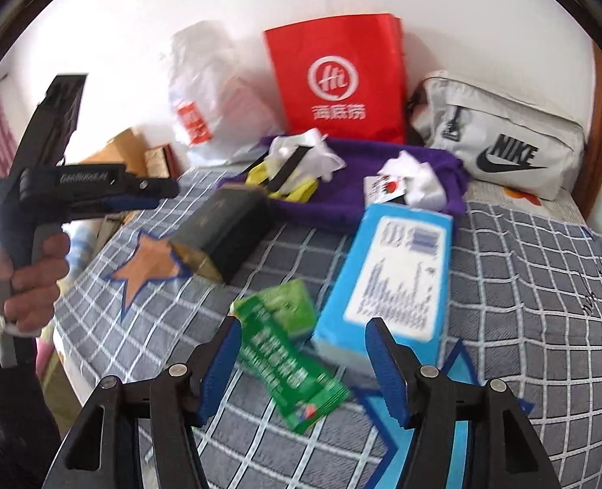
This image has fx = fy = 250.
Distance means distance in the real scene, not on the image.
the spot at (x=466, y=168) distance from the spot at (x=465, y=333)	29.6cm
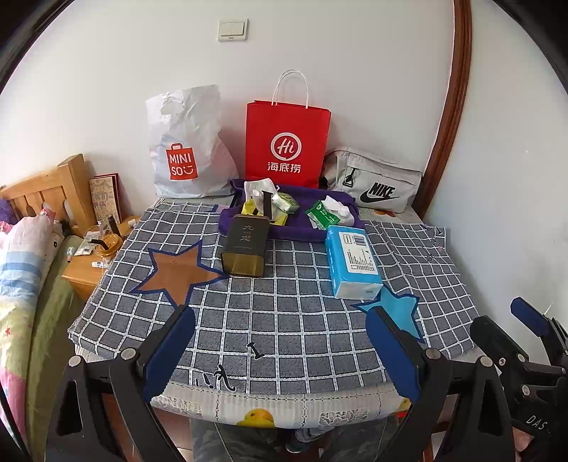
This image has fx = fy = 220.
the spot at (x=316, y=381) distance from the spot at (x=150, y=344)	28.1cm
